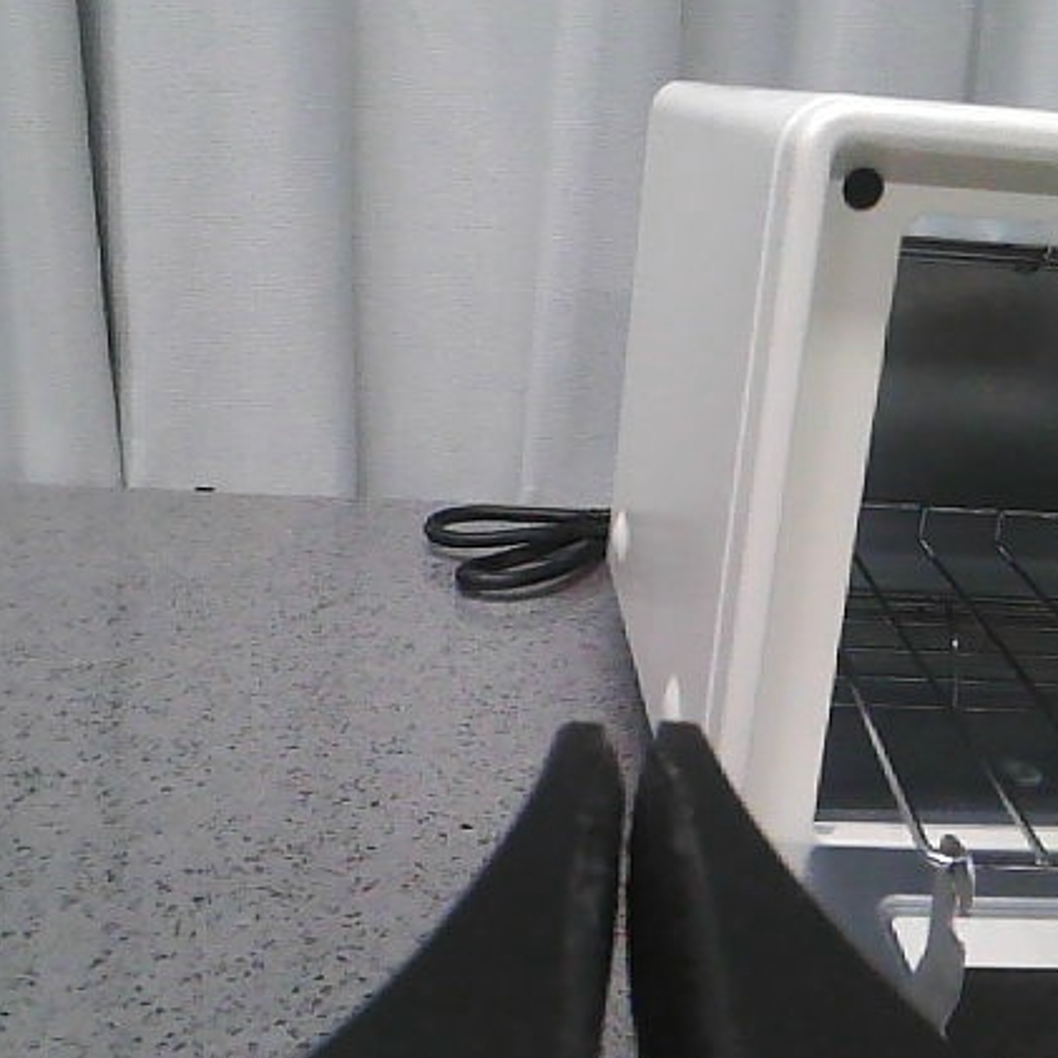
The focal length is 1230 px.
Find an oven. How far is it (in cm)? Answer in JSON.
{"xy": [981, 375], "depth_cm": 47.2}
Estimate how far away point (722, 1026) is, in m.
0.067
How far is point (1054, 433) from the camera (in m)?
0.478
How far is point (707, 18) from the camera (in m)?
0.565
